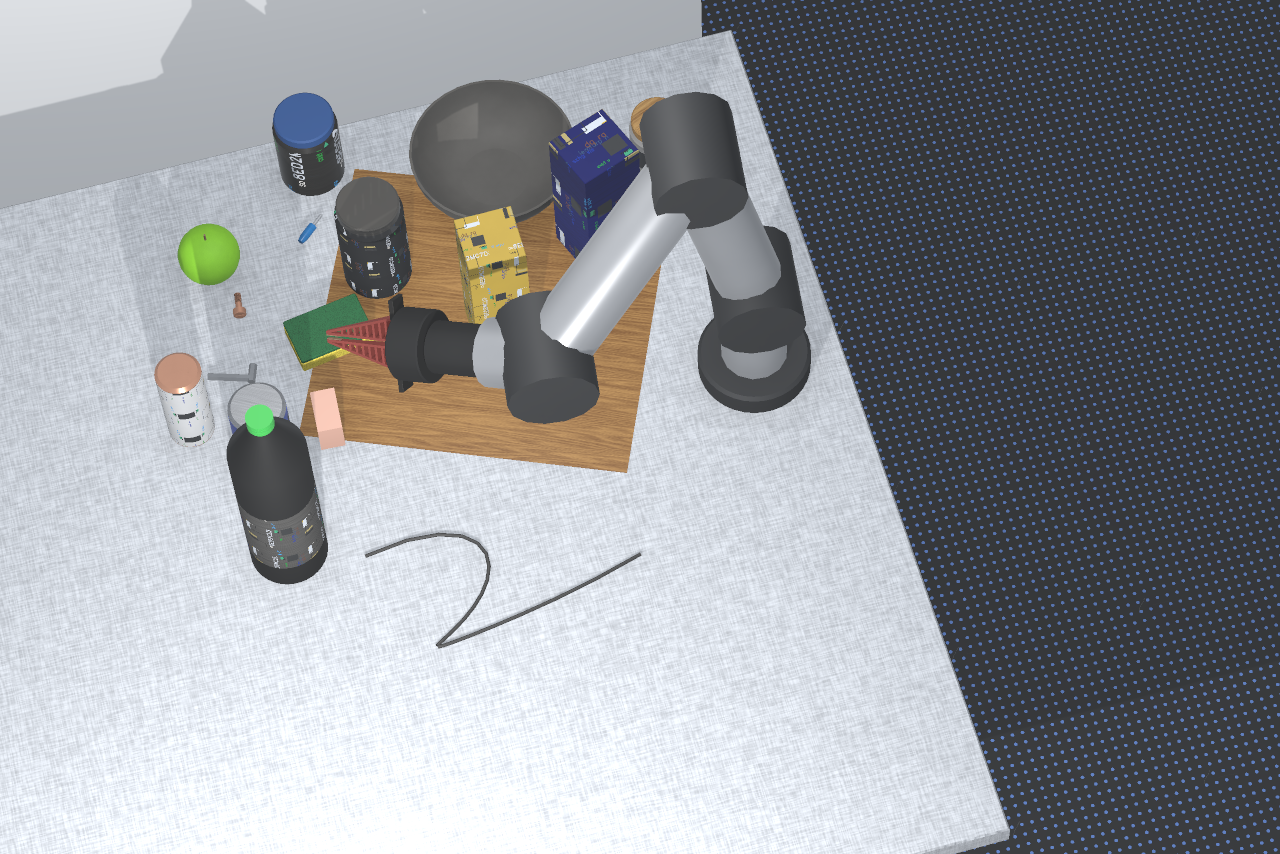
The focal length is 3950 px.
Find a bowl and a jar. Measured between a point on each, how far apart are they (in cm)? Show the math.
Bowl: pixel (487, 149), depth ≈ 469.8 cm
Jar: pixel (308, 144), depth ≈ 457.9 cm
Offset across the image ≈ 20.3 cm
Depth offset = 469.8 - 457.9 = 11.9 cm
Straight-line distance = √(offset across the image² + depth offset²) = √(20.3² + 11.9²) = 23.5 cm
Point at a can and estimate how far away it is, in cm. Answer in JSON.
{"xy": [184, 399], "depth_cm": 441.8}
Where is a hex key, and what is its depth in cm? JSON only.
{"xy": [236, 377], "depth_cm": 455.3}
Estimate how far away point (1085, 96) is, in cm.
580.7
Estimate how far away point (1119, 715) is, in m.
5.329
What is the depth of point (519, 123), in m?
4.698
